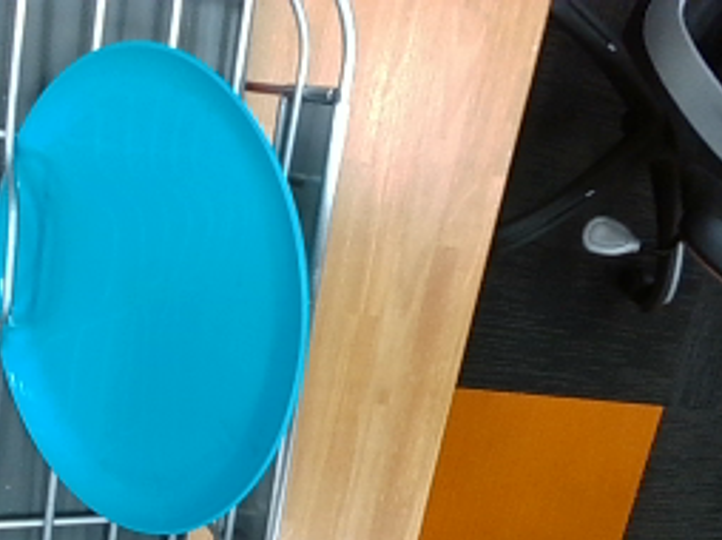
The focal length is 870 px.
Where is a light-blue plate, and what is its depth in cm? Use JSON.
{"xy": [152, 342], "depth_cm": 32.8}
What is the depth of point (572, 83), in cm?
133.2
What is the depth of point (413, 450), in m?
0.541
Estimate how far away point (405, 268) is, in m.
0.501
